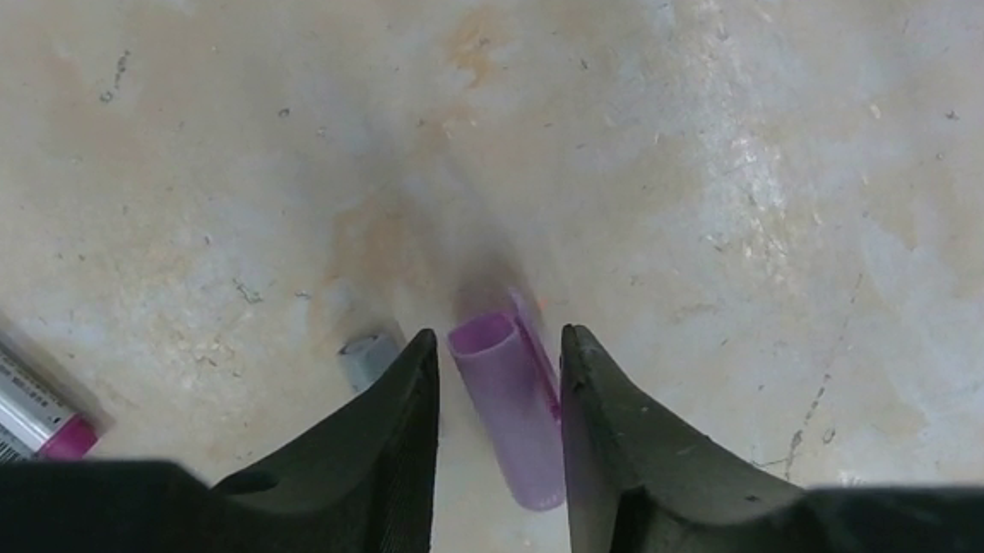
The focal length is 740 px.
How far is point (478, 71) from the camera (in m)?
0.153
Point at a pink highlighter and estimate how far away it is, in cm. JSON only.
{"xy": [500, 355], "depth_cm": 15.2}
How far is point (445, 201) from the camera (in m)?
0.159
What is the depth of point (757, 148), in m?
0.160
